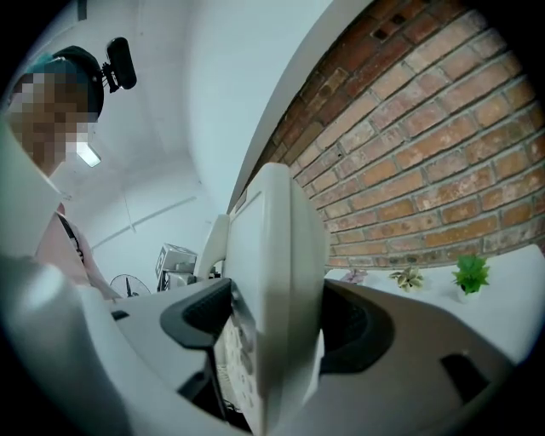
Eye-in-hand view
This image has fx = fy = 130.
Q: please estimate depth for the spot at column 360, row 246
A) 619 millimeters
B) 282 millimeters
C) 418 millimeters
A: C
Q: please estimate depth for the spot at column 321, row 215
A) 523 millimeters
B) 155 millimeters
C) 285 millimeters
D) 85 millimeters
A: A
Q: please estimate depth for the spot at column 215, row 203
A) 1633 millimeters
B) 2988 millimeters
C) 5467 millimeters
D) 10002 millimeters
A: A
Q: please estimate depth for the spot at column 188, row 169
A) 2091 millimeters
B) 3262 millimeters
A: A
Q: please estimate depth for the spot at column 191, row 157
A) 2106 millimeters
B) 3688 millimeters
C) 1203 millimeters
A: A
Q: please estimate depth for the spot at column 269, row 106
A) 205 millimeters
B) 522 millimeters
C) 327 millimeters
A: C
